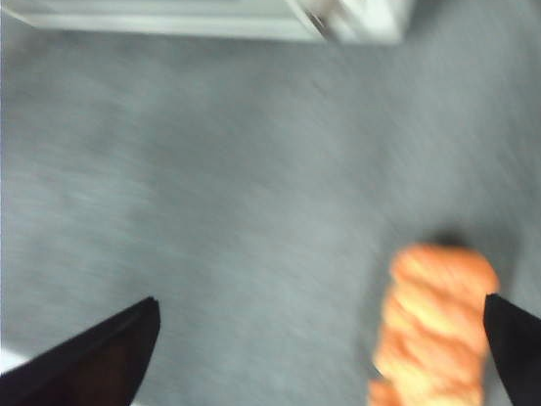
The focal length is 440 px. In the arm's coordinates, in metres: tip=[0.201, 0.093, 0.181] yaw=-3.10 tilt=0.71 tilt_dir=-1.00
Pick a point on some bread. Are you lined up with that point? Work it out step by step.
Bread: pixel (435, 338)
Spot straight below the gripper: (415, 310)
Offset right in the image ~ 0.010 m
Offset up in the image ~ -0.013 m
Image right, in the arm's axes = (cos(yaw), sin(yaw)) = (cos(-3.10), sin(-3.10)) = (-0.999, -0.042)
Image up, in the arm's axes = (-sin(yaw), cos(yaw)) = (0.042, -0.999)
Move = offset right * image right + offset up * image up = 0.010 * (-0.999, -0.042) + (-0.013) * (0.042, -0.999) = (-0.011, 0.013) m
New position = tip + move = (0.201, 0.093) + (-0.011, 0.013) = (0.190, 0.106) m
Distance to move = sqrt((-0.011)**2 + 0.013**2) = 0.017 m
Lined up (within 0.02 m)? 0.017 < 0.02, so yes
